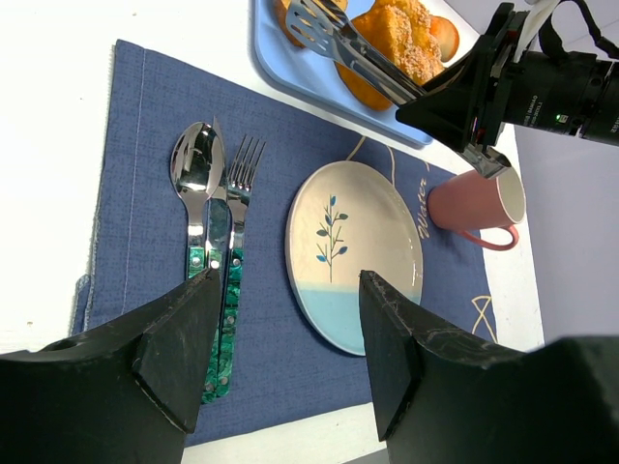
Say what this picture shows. A table is set with cutlery, a plate and a mug on a dark blue placemat, while a robot gripper holding tongs reaches over a blue tray of bread-like food.
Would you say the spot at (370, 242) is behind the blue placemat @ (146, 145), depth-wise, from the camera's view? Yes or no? Yes
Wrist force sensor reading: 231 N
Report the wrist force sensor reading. The wrist force sensor reads 231 N.
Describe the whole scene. A dark blue mat lies on a white table, with a spoon, a knife and a fork with green handles beside a plate decorated with a blue leafy sprig. A pink mug stands near the table's edge, and a light blue tray at the top holds orange-brown food. A black robot gripper is holding metal tongs over the tray, and two more black fingers show at the bottom of the view.
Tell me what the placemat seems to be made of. It seems to be made of woven fabric, much like denim.
